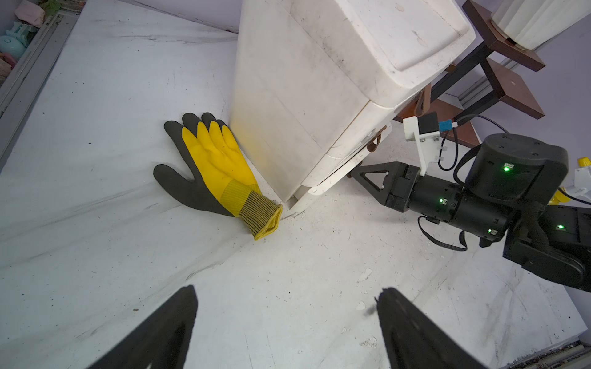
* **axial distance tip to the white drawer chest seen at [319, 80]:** 15.4 centimeters
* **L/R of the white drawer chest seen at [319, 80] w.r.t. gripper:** right
